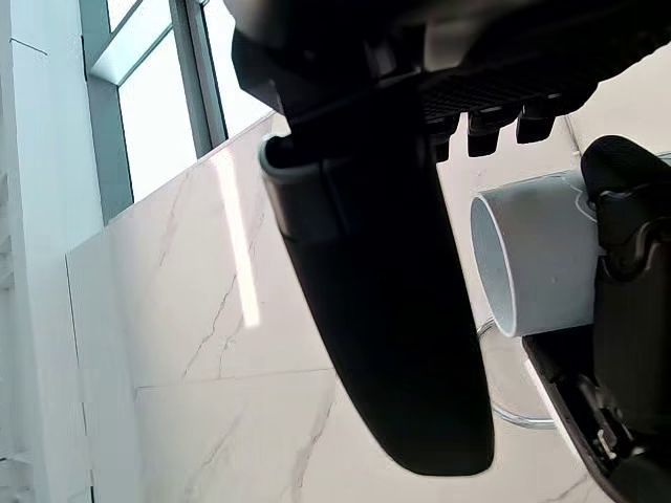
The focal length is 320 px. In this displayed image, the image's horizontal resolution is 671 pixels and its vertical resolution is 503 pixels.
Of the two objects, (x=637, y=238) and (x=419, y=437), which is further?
(x=637, y=238)

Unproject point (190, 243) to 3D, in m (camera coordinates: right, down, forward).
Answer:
(-0.410, -0.030, 0.852)

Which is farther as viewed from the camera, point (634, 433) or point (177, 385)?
point (177, 385)

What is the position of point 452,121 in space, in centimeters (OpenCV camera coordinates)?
(4.0, -4.9, 11.5)

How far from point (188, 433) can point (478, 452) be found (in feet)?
3.29

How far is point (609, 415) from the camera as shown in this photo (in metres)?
0.14

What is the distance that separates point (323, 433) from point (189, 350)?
0.45 metres

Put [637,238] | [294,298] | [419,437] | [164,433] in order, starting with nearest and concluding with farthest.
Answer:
[419,437] < [637,238] < [294,298] < [164,433]

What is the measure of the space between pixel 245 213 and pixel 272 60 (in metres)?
0.73

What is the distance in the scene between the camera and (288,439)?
0.66m

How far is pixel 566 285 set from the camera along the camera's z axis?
0.15 metres

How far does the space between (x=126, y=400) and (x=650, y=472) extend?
4.258 feet

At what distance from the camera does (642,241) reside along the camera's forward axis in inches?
3.84

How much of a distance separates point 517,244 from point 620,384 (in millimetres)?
71

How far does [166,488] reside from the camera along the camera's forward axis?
2.982 feet

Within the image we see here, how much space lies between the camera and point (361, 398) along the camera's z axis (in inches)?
2.54

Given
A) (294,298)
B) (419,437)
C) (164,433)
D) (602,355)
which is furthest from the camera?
(164,433)

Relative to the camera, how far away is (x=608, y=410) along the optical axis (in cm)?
14.1

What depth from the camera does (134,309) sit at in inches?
39.68

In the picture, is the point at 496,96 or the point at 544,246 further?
the point at 544,246

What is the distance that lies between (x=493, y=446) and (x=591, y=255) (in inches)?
4.58

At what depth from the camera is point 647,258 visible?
100 mm

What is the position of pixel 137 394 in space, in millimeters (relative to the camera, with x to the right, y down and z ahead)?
(-647, 443, 996)
